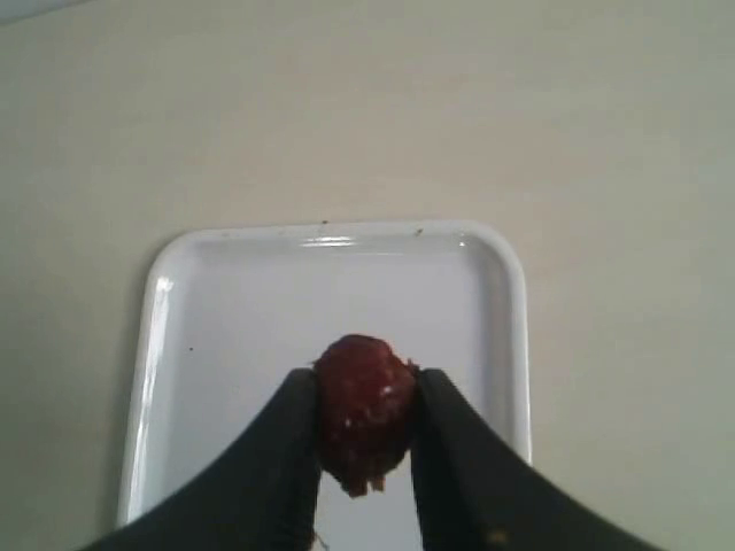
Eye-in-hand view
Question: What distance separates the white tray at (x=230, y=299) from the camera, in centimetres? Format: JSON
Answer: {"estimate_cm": 29.5}

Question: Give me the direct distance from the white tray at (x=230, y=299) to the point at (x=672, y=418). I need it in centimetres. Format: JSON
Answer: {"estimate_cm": 20.7}

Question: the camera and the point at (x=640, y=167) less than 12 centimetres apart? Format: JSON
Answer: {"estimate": false}

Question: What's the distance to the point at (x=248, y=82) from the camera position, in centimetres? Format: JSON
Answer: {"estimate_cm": 32.2}

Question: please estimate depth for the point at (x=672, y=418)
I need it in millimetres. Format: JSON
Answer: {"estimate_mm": 220}

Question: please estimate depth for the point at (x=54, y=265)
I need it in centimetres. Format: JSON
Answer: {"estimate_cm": 34.5}

